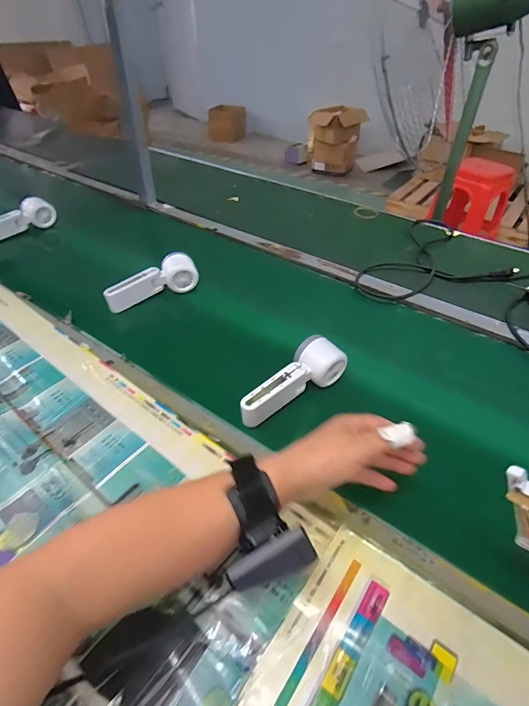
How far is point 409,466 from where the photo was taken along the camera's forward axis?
15.19 inches

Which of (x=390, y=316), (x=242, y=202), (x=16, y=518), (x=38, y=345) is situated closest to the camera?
(x=16, y=518)

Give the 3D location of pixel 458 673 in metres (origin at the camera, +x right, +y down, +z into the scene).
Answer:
(0.155, 0.256, 0.312)

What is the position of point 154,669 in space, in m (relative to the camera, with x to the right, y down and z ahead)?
(-0.087, 0.249, 0.309)

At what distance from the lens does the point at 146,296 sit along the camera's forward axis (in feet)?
2.30

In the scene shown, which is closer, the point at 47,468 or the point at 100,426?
the point at 47,468

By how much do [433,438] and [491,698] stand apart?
0.29 meters

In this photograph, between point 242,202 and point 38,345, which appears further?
point 242,202

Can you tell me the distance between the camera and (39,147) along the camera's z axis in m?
1.37

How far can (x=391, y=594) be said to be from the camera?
348mm

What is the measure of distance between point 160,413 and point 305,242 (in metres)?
0.69

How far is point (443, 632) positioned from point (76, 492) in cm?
37.2

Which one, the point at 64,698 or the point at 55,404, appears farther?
the point at 55,404

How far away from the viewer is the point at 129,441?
46.7 cm

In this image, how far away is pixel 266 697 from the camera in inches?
11.64

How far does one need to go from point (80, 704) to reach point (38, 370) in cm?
39.7

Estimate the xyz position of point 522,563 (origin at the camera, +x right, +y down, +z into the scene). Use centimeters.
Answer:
(29.5, 24.0, 44.6)

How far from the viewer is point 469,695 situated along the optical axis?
30.3cm

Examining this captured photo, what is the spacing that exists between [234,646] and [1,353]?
506mm

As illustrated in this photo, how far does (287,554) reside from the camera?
30.7 cm

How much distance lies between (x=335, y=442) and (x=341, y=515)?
12.4 cm

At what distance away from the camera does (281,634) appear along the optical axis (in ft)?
1.07

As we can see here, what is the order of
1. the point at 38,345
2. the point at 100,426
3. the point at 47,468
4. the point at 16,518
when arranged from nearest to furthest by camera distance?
1. the point at 16,518
2. the point at 47,468
3. the point at 100,426
4. the point at 38,345
